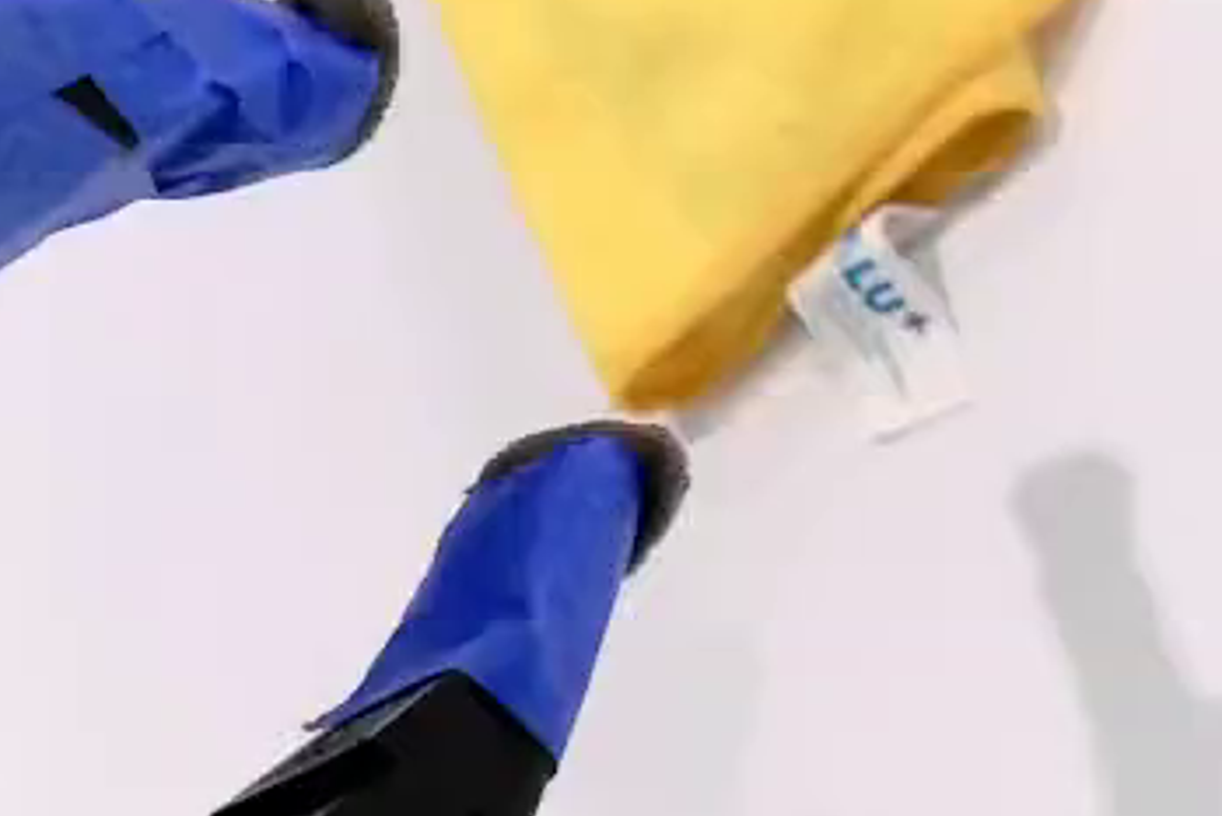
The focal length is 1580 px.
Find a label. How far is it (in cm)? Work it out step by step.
Position in the image: (873, 309)
Edge pixels: (848, 236), (949, 412)
Size in the image = √((949 - 848)² + (412 - 236)²) = 203 px
Actual size ≈ 3.0 cm
Depth = focal length · actual size / size in the image = 1580 · 3.0 / 203 = 23.3 cm
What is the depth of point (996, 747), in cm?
22.3
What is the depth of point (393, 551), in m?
0.307
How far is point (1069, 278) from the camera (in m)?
0.221
